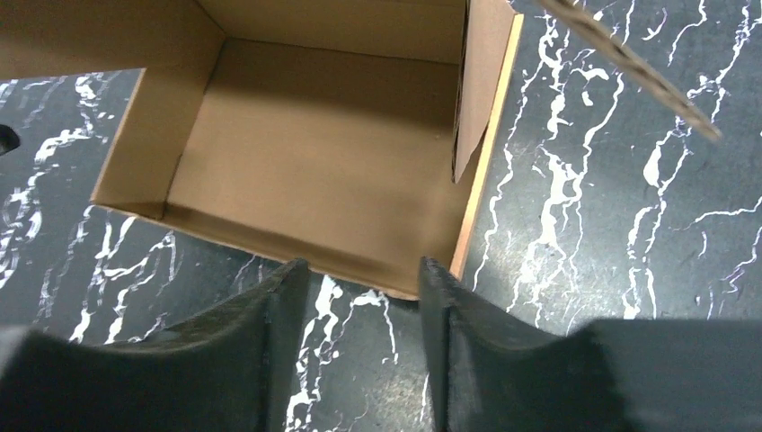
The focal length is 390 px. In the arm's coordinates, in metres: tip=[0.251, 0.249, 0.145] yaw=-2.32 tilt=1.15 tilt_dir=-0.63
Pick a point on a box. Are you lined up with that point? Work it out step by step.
Box: pixel (315, 105)
Going straight down, the gripper lands at: (415, 291)
Offset right in the image ≈ -0.077 m
Offset up in the image ≈ 0.153 m
Image right, in the arm's axes = (cos(yaw), sin(yaw)) = (cos(-2.32), sin(-2.32)) = (-0.681, -0.732)
Image up, in the arm's axes = (-sin(yaw), cos(yaw)) = (0.732, -0.681)
Move = offset right × image right + offset up × image up = -0.077 × (-0.681, -0.732) + 0.153 × (0.732, -0.681) = (0.164, -0.048) m
Goal = tip + move = (0.251, 0.249) + (0.164, -0.048) = (0.415, 0.201) m
Distance to move = √(0.164² + (-0.048)²) = 0.171 m
Lined up (within 0.02 m)? 0.171 ≥ 0.02, so no
